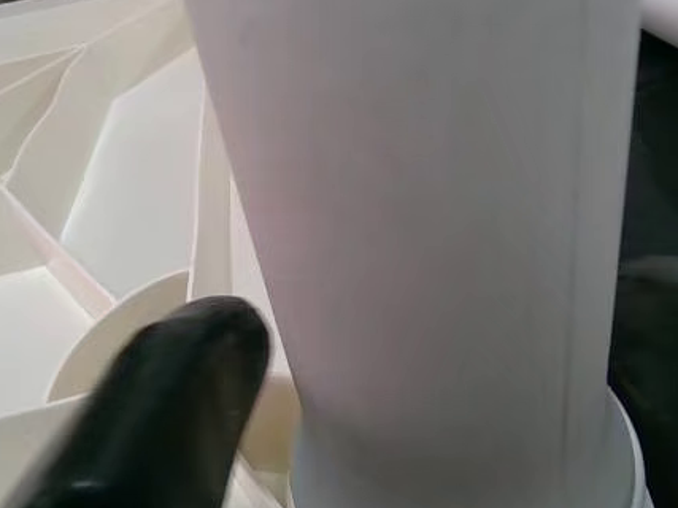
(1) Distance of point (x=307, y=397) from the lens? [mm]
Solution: I'd say 77 mm.
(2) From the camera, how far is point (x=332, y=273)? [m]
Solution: 0.061 m from the camera.
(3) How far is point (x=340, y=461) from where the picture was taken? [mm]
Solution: The depth is 77 mm.
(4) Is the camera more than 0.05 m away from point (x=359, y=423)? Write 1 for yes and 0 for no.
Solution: 1
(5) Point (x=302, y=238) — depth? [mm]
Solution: Roughly 61 mm.
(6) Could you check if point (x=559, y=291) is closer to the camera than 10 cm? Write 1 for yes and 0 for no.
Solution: 1
